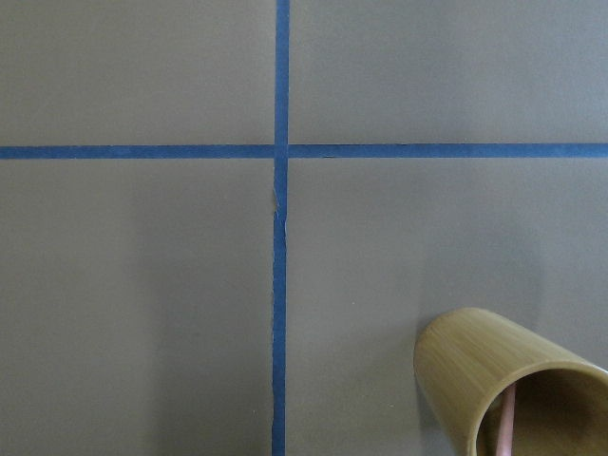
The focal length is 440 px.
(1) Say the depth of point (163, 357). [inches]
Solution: About 13.0 inches
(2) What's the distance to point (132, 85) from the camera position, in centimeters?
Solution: About 32.8 centimeters
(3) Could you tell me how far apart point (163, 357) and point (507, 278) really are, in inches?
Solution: About 10.2 inches
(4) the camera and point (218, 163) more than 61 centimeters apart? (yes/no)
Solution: No
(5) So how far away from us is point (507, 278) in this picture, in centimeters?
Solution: About 31.7 centimeters
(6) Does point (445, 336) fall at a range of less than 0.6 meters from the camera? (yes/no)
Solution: Yes
